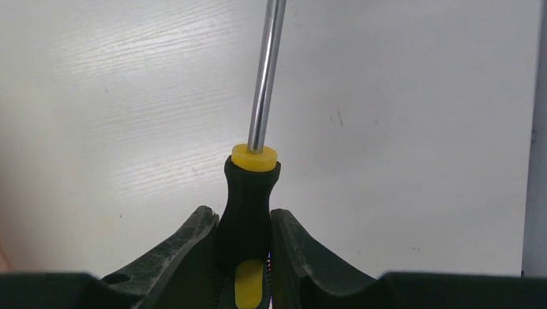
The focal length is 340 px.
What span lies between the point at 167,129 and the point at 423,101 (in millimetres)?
250

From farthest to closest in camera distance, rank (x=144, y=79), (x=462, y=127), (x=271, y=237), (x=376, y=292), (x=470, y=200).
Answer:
(x=470, y=200), (x=462, y=127), (x=144, y=79), (x=271, y=237), (x=376, y=292)

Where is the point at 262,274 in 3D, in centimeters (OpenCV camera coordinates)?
(-0.4, 4.5, 12.6)

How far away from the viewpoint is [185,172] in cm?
35.1

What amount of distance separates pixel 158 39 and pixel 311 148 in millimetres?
179

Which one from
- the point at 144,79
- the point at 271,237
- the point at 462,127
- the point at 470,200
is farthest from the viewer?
the point at 470,200

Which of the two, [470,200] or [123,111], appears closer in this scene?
[123,111]

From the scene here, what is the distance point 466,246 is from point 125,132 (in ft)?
1.31

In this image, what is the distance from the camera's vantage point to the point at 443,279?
0.03 m

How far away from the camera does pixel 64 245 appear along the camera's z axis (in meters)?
0.37

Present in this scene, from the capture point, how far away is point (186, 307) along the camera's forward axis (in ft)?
0.22

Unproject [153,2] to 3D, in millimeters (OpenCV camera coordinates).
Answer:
(-104, -131, 290)

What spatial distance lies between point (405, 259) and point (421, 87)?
202 mm

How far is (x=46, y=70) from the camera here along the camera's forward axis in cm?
30.4

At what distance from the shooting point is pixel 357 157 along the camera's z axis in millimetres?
355

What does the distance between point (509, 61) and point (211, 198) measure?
1.037 feet

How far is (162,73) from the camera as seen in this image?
1.026 ft

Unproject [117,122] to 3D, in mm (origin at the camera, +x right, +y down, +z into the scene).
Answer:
(-154, -32, 327)

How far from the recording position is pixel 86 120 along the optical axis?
32.4cm

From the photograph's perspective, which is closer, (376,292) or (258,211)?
(376,292)

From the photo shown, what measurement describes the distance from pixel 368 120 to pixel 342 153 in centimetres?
4.1

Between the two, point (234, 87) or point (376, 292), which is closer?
point (376, 292)

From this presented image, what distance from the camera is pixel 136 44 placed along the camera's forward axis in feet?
0.99
